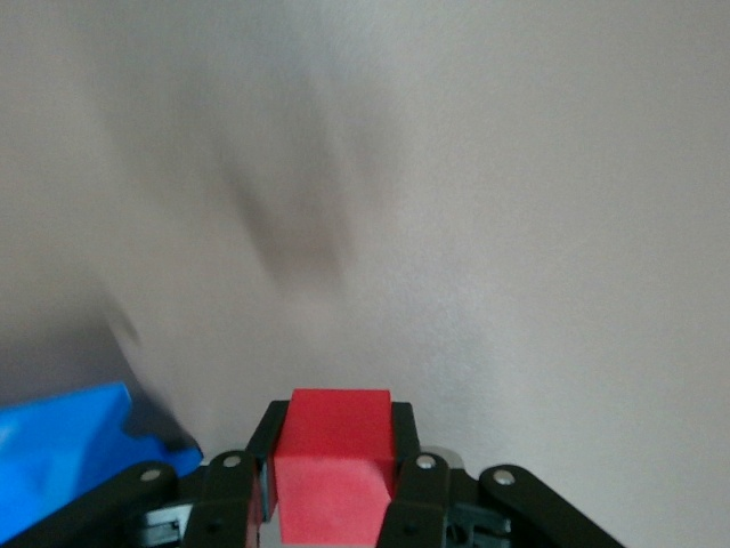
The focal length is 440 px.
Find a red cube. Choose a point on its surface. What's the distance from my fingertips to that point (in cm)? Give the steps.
Where the fingertips would meet: pixel (340, 446), depth ≈ 16.4 cm
Red cube: pixel (333, 457), depth ≈ 12.4 cm
Forward = object depth − fingertip depth = 12.4 − 16.4 = -4.0 cm
Right of the fingertips ≈ 0.1 cm
Down from the fingertips ≈ -1.2 cm
Distance = √(forward² + right² + down²) = √((-4.0)² + 0.1² + (-1.2)²) = 4.2 cm
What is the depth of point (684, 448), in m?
0.273
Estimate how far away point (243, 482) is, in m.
0.109
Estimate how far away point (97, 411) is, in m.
0.205
